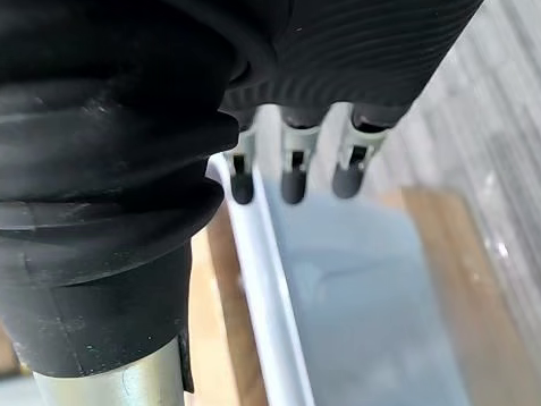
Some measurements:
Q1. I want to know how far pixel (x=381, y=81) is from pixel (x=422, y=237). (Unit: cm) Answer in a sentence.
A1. The actual distance between pixel (x=381, y=81) and pixel (x=422, y=237) is close to 45.0 cm.

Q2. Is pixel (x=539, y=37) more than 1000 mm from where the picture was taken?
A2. No

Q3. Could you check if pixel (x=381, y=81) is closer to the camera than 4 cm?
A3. No

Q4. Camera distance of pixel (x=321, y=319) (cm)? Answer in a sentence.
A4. The distance from the camera to pixel (x=321, y=319) is 28.8 cm.

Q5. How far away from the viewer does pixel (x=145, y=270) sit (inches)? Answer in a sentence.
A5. From where the picture was taken, pixel (x=145, y=270) is about 2.3 in away.

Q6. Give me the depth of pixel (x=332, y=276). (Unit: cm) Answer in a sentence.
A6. The distance from the camera to pixel (x=332, y=276) is 32.8 cm.

